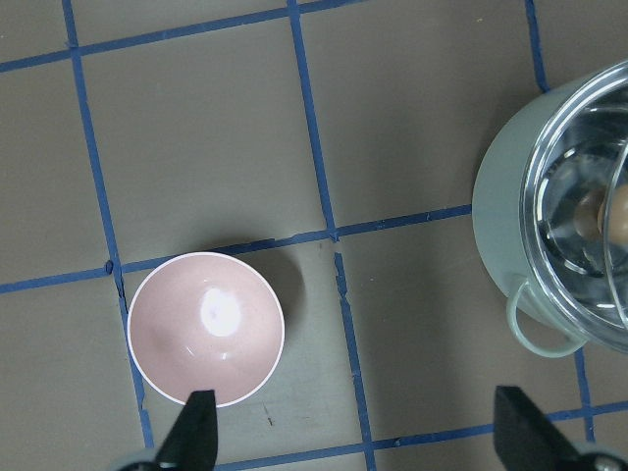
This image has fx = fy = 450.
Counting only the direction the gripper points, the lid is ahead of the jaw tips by 26.7 centimeters.
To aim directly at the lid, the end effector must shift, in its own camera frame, up.
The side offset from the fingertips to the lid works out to 22.6 centimeters to the right.
